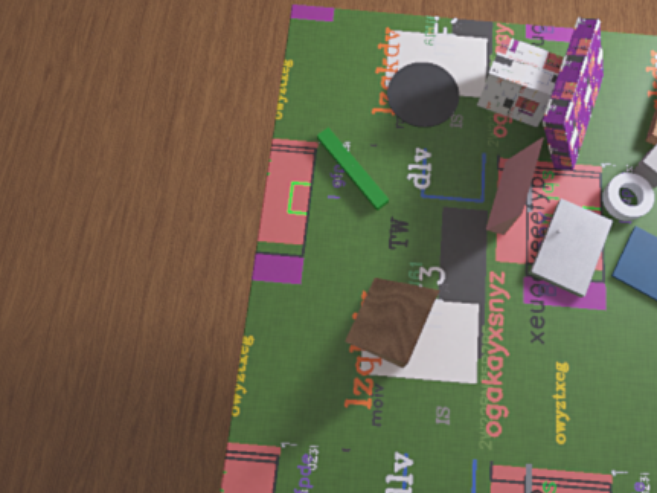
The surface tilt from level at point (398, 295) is 49°.
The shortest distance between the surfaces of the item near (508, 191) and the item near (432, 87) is 3.6 inches.
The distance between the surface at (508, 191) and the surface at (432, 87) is 7.0 inches.
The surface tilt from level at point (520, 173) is 75°.
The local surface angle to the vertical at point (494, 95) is 0°.
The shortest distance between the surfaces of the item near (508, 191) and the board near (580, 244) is 1.7 inches.
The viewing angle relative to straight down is 15°.
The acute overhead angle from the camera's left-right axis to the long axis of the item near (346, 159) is 53°.
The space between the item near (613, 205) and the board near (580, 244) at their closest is 0.5 inches.
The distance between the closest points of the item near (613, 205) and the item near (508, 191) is 4.0 inches.
